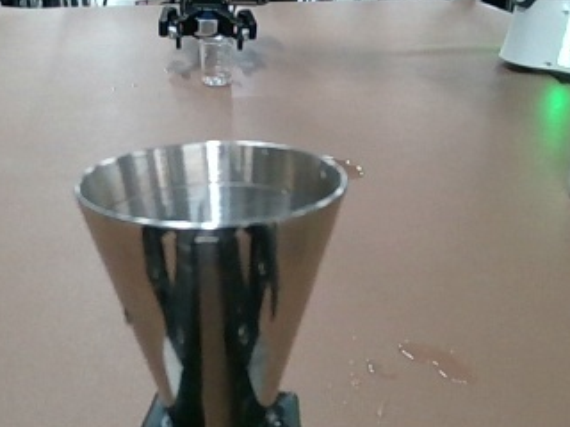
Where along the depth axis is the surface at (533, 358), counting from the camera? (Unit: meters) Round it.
0.44
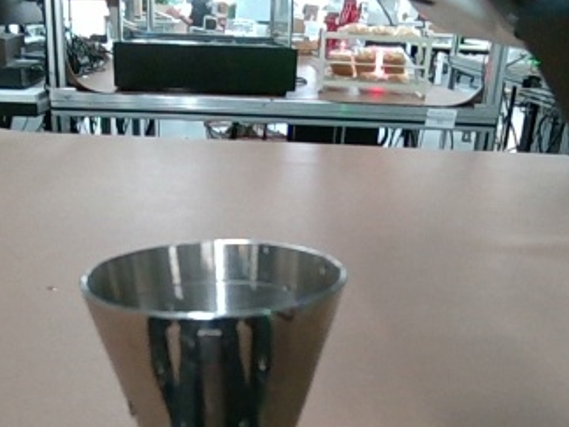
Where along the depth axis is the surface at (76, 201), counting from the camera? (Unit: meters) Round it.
0.83
